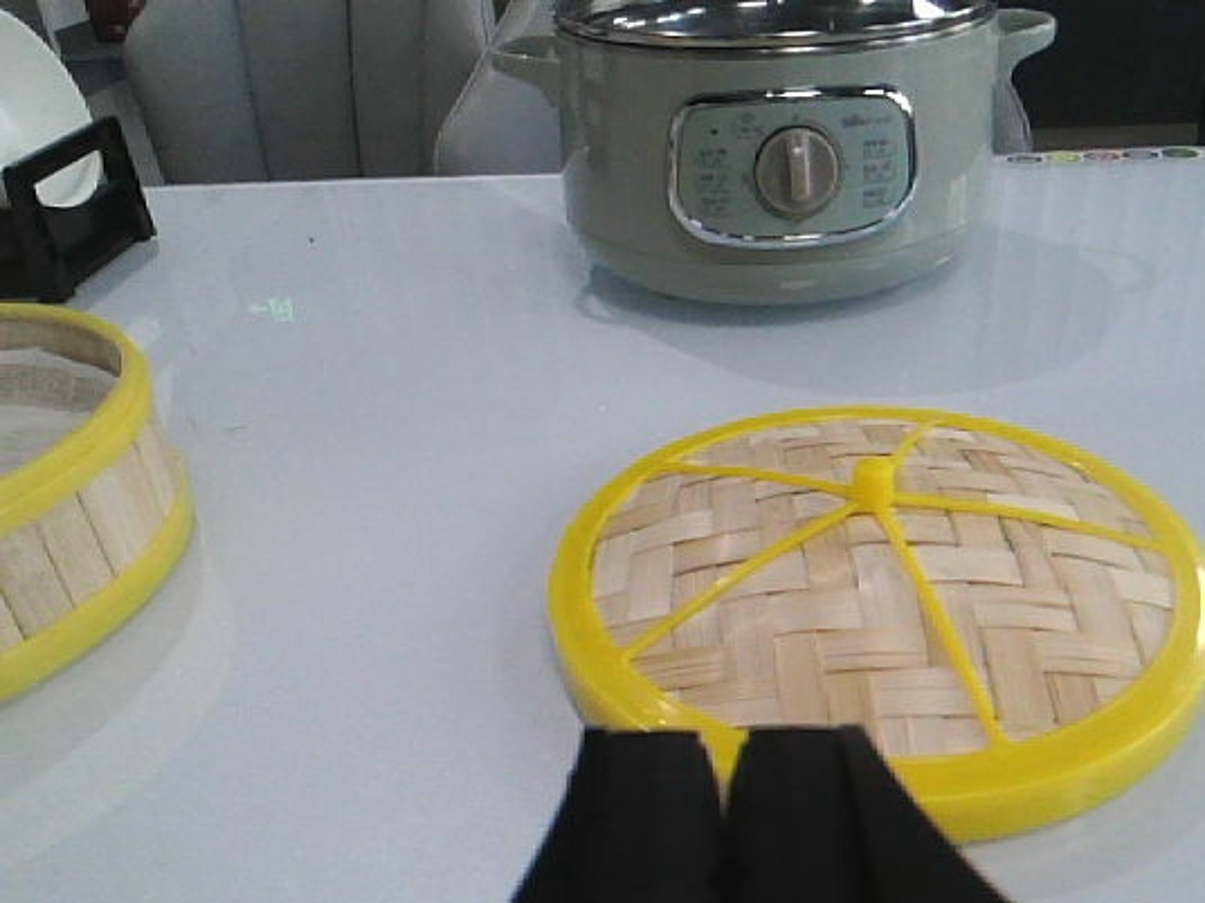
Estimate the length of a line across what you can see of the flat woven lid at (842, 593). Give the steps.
Actual size ~ 21.6 cm
Endpoints: (576, 520), (1202, 693)
Apparent size = sqrt((1202 - 576)**2 + (693 - 520)**2) = 649 px
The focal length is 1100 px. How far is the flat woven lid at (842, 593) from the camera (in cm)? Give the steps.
Distance from the camera = focal length * actual size / apparent size = 1100 * 21.6 / 649 = 36.6 cm
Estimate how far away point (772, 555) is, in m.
0.361
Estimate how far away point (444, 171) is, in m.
0.918
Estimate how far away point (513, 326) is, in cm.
61.8
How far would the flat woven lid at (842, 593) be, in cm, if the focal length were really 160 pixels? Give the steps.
Distance from the camera = focal length * actual size / apparent size = 160 * 21.6 / 649 = 5.3 cm
